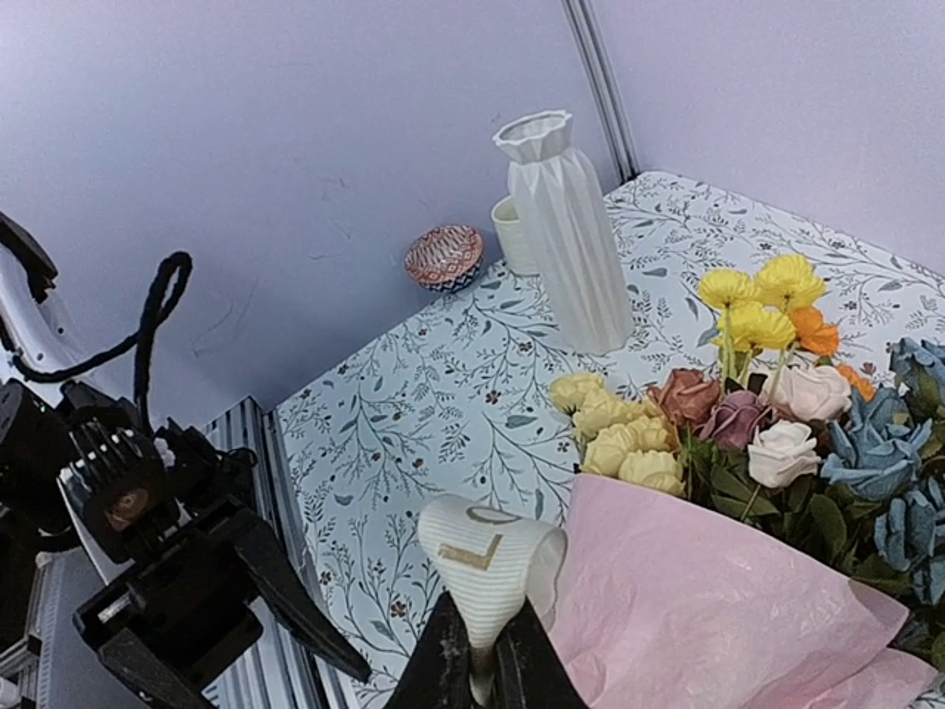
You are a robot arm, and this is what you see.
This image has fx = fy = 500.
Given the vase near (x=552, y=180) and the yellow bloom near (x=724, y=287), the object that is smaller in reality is the yellow bloom.
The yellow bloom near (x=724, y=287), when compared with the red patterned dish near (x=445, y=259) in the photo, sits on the right.
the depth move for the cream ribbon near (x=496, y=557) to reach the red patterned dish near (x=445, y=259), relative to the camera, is farther
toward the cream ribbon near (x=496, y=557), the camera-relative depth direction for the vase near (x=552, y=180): closer
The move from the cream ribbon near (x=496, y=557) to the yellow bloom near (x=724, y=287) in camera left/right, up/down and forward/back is 18.6 cm to the right, 8.3 cm up and 26.9 cm forward.
